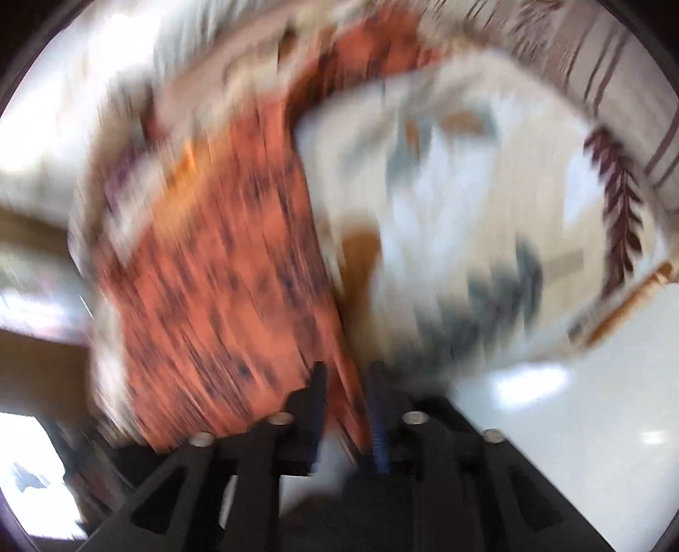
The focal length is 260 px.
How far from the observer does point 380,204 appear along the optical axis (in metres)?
0.189

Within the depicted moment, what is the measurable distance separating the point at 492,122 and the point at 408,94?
0.296 feet

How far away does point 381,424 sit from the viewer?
7.7 centimetres

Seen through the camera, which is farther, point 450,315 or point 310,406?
point 450,315

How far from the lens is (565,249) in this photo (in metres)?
0.123

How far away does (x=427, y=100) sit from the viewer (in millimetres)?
183

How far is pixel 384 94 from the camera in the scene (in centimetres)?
20.4

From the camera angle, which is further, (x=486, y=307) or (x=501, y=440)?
(x=486, y=307)

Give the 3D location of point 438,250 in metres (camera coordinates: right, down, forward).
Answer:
(0.062, -0.032, 0.163)

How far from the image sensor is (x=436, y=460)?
0.183ft

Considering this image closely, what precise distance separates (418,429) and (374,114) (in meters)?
0.254

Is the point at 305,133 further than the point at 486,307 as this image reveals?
Yes

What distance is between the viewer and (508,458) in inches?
2.05

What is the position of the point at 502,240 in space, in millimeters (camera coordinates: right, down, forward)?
(102, -37, 145)

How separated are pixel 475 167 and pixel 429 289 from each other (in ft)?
0.325

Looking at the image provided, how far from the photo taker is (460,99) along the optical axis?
0.168 meters

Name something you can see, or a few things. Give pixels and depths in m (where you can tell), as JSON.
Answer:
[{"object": "orange garment", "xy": [221, 263]}, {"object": "cream bedspread", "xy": [467, 178], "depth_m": 0.159}, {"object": "glossy white floor", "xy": [594, 416]}]

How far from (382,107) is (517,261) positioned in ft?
0.616
